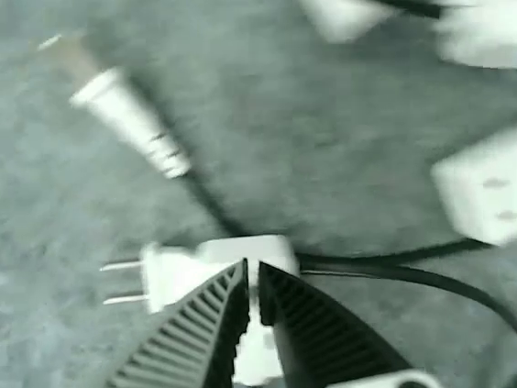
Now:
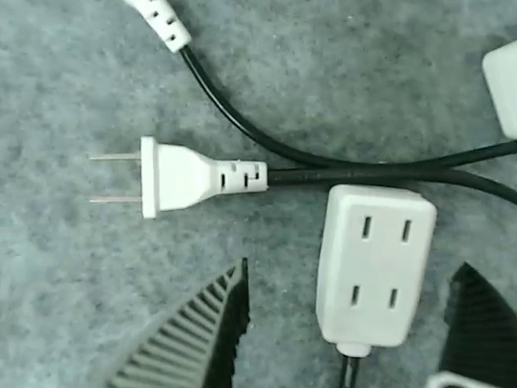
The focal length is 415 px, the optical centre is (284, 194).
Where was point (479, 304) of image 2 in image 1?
on the gripper
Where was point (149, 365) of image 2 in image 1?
on the gripper
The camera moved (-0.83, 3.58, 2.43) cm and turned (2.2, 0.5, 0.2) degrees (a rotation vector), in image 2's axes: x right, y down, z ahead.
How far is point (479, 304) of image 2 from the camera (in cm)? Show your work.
In image 1: it moves with the camera, so can't triangulate
Estimated depth ≈ 9.5 cm
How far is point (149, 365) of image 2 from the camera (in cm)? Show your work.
In image 1: it moves with the camera, so can't triangulate
Estimated depth ≈ 8.2 cm
